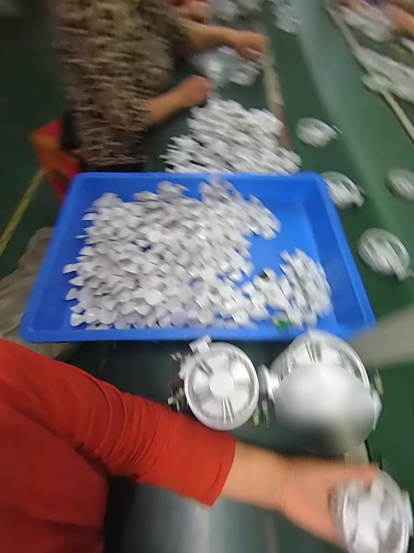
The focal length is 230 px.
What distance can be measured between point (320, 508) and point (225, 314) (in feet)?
0.956

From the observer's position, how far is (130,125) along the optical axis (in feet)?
2.310

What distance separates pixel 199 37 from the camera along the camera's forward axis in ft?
2.872

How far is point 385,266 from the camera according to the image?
1.653ft

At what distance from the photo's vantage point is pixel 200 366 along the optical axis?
0.310 metres

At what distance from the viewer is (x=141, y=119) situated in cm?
70.5

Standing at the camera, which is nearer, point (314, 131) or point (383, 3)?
point (314, 131)

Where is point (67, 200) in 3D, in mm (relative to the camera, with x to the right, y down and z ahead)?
(-332, -181, 540)

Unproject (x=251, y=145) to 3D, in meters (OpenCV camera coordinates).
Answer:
(0.133, -0.390, 0.677)

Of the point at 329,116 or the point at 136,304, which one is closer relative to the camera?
the point at 136,304

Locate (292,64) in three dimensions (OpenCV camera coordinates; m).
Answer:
(0.510, -1.265, 1.352)

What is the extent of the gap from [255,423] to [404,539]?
207 millimetres

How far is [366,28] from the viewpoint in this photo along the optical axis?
1.197m

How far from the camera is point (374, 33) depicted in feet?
3.756

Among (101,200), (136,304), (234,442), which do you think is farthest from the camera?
(101,200)

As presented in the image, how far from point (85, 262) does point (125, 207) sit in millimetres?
169

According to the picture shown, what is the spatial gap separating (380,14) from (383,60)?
1.326 ft

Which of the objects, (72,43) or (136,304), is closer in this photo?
(136,304)

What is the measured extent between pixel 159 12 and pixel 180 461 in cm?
120.7

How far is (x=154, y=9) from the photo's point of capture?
71.6 centimetres

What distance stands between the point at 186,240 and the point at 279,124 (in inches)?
21.11

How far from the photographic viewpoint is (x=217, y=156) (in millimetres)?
650

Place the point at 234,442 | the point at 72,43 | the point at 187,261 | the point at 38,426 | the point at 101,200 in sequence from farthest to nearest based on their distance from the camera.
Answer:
1. the point at 72,43
2. the point at 101,200
3. the point at 187,261
4. the point at 234,442
5. the point at 38,426
